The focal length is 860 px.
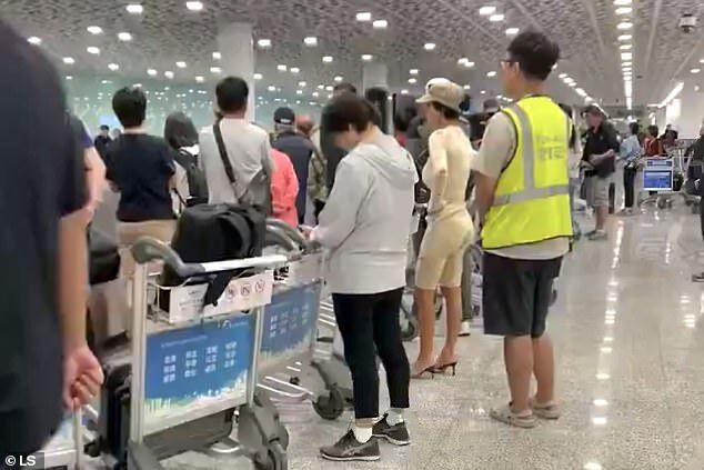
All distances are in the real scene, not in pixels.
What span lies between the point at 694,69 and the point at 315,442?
74.4 ft

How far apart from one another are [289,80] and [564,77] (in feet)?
24.9

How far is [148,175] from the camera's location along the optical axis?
372 centimetres

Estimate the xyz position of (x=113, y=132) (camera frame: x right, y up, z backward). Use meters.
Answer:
(-1.29, 0.55, -4.67)

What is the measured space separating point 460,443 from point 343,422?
1.75ft

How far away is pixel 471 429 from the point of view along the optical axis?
3.66 meters

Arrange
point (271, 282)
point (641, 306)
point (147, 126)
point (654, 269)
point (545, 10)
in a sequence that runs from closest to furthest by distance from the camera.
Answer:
point (271, 282)
point (147, 126)
point (641, 306)
point (654, 269)
point (545, 10)

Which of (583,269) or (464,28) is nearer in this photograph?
(583,269)

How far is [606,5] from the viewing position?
11930mm

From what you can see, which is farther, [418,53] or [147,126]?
[418,53]

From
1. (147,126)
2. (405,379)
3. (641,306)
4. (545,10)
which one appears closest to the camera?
(405,379)

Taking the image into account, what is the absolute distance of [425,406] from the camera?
3.97 meters

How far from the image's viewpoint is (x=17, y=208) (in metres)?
1.10

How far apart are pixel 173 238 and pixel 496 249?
1.41m

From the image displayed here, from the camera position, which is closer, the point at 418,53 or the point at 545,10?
the point at 545,10

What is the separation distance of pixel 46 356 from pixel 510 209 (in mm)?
2548

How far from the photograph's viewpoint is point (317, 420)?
12.3ft

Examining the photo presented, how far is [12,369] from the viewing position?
1104 millimetres

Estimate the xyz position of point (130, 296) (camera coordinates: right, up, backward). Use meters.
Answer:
(-0.66, -0.18, -2.58)

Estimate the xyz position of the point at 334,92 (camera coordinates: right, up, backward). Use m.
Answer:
(-0.08, 0.65, -3.93)

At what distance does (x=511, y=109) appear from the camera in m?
3.45

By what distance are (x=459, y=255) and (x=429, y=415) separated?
3.05 feet

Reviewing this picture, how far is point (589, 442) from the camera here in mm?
3488
